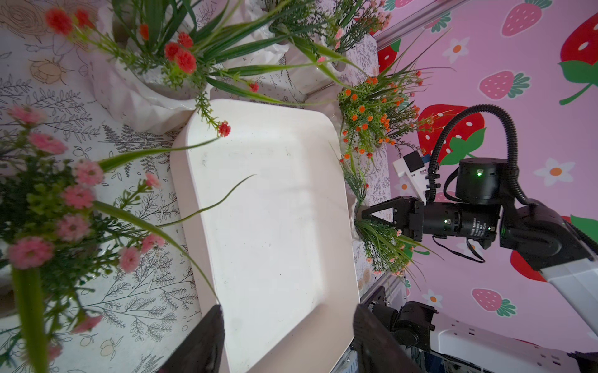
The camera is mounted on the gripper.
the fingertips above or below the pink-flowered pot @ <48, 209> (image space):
below
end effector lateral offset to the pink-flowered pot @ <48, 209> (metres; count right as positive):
-0.097
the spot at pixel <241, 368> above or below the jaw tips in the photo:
below
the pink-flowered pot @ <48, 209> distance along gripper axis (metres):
0.010
